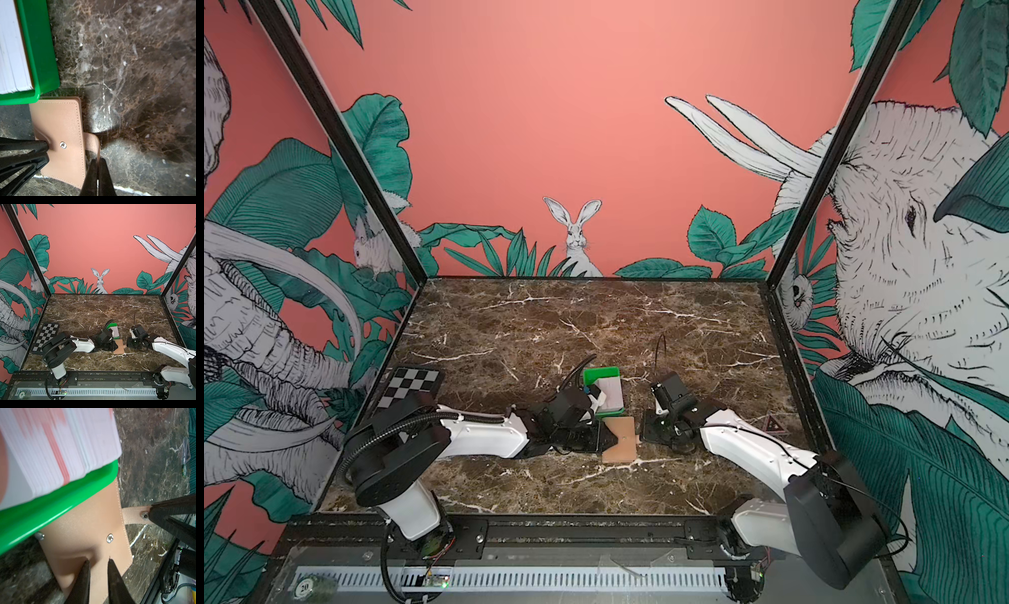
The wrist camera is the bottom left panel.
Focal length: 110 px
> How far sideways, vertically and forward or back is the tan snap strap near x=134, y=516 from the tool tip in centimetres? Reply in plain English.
3.8 cm to the right, 2.4 cm up and 3.5 cm forward, gripper frame.
